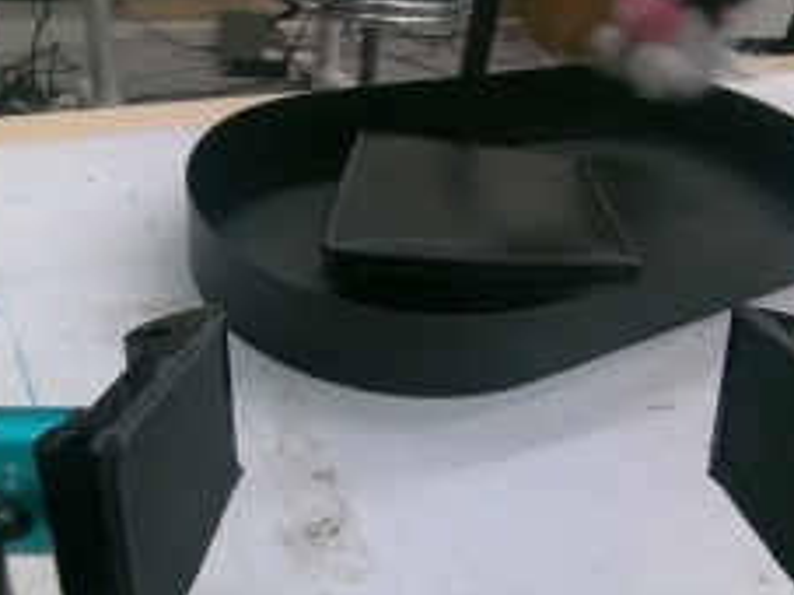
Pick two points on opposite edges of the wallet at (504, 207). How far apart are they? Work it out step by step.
True size ≈ 9.6 cm
Endpoints: (334, 204), (610, 209)
Size in the image = √((610 - 334)² + (209 - 204)²) = 276 px
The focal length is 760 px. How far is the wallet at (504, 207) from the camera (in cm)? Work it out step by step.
Depth = focal length · true size / size in the image = 760 · 9.6 / 276 = 26.4 cm
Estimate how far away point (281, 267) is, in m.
0.266
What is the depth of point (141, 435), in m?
0.074
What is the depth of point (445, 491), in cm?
19.8
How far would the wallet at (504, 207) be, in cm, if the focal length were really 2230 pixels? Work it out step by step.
Depth = focal length · true size / size in the image = 2230 · 9.6 / 276 = 77.6 cm
